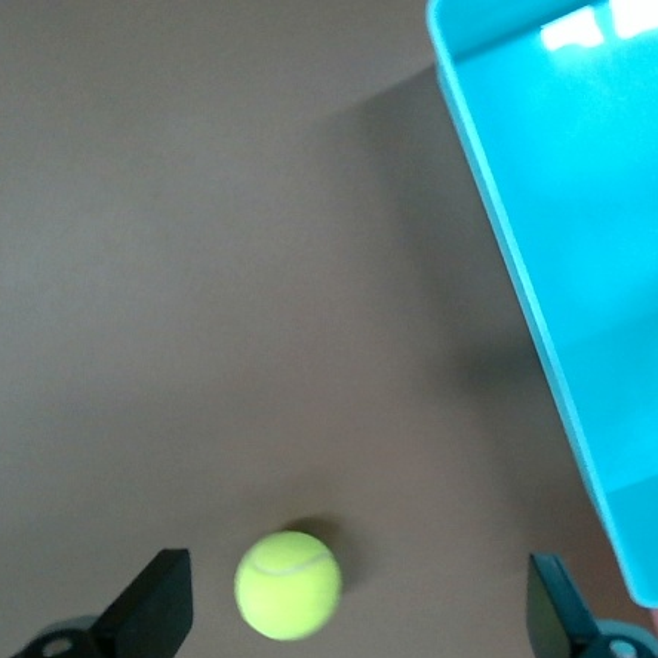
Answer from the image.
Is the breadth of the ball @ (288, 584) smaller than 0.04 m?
No
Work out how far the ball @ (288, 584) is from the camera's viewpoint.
I'd estimate 35.3 cm.
